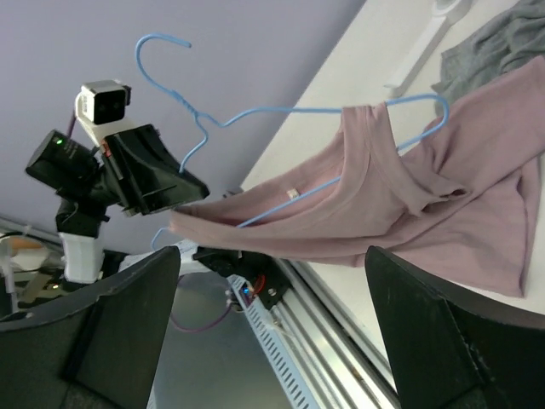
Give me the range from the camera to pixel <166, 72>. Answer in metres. 0.741 metres
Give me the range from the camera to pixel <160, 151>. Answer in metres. 0.396 metres
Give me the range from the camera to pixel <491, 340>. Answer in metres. 0.063 metres
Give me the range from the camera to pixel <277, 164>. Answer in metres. 0.807 metres
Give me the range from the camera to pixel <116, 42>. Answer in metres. 0.678 metres
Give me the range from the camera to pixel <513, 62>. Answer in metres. 0.440 metres
